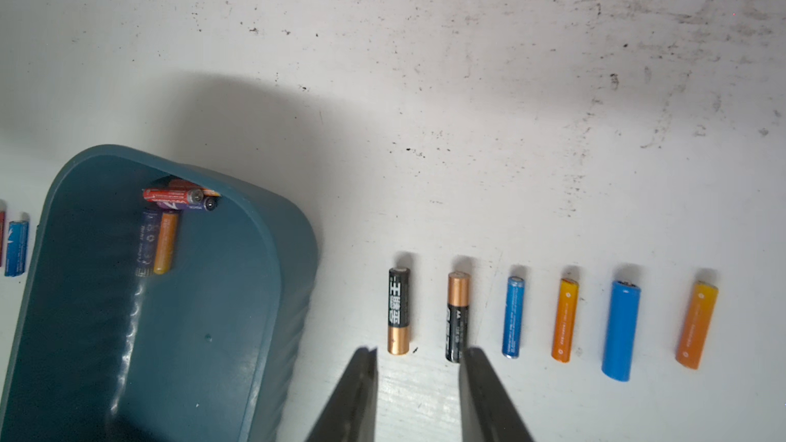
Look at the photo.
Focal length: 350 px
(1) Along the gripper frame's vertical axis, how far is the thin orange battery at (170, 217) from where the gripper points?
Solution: down 0.054 meters
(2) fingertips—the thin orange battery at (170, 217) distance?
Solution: around 0.237 meters
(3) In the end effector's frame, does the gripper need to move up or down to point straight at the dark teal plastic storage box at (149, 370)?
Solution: down
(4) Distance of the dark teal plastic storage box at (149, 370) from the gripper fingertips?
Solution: around 0.274 meters
